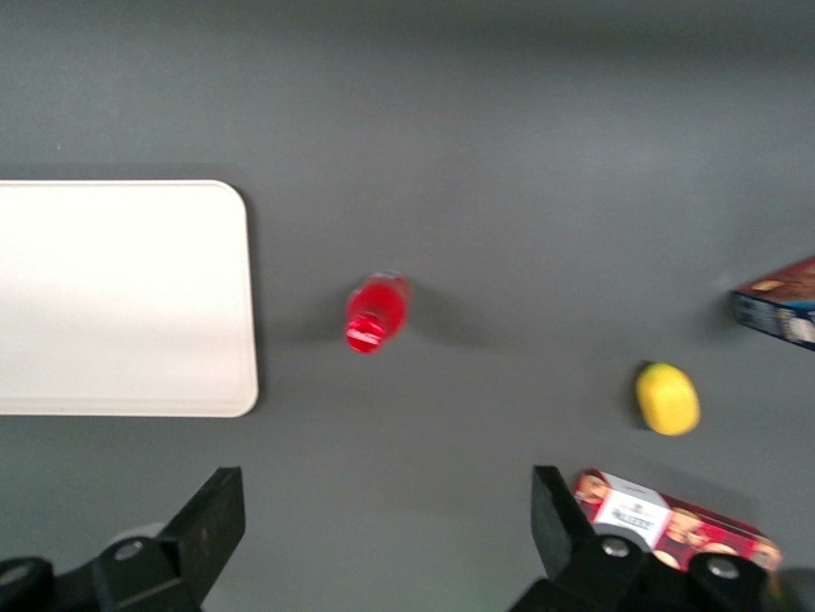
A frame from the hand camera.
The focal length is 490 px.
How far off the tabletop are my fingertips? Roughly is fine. 396 mm.
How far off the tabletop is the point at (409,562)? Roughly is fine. 0 mm.
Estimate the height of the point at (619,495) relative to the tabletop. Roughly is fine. 43 mm.
